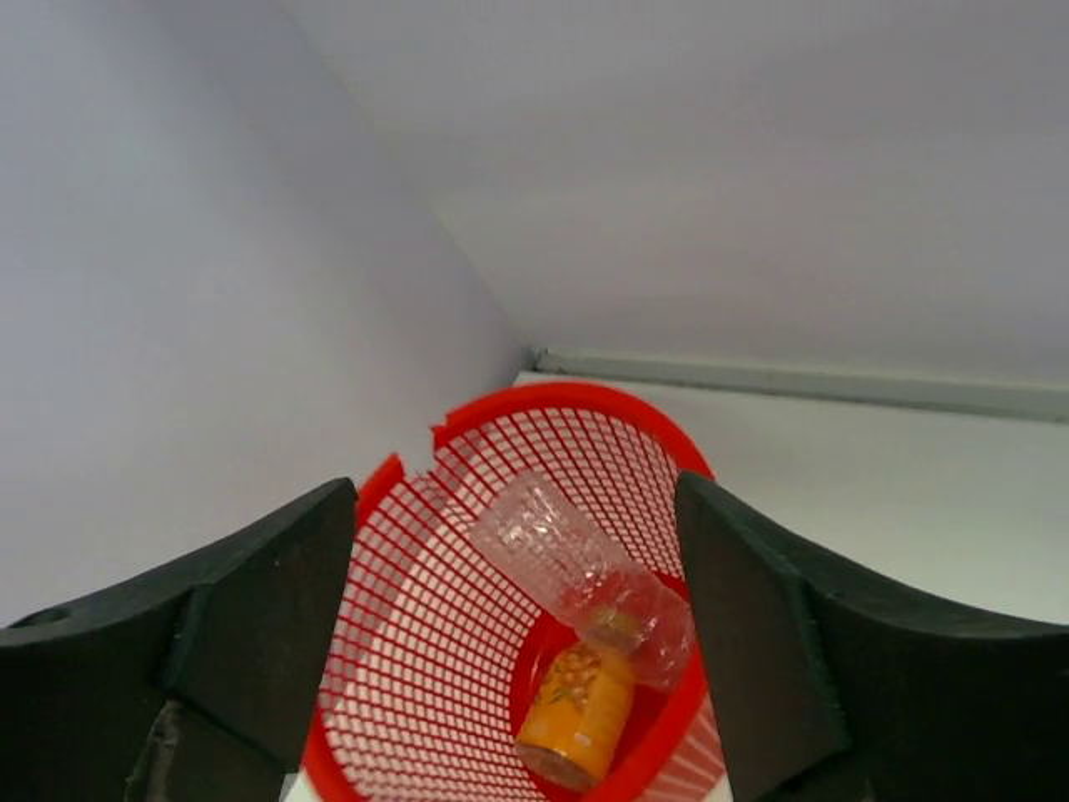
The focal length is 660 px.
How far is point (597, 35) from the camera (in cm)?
42.6
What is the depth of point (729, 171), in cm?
47.1
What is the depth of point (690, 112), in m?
0.444
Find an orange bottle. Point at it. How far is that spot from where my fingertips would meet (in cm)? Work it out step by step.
Where the fingertips would meet: at (514, 491), depth ≈ 14.9 cm
Orange bottle: at (575, 717), depth ≈ 40.4 cm
Forward = object depth - fingertip depth = 40.4 - 14.9 = 25.5 cm
Right of the fingertips ≈ 2.8 cm
Down from the fingertips ≈ 17.2 cm
Straight-line distance = √(forward² + right² + down²) = √(25.5² + 2.8² + 17.2²) = 30.9 cm
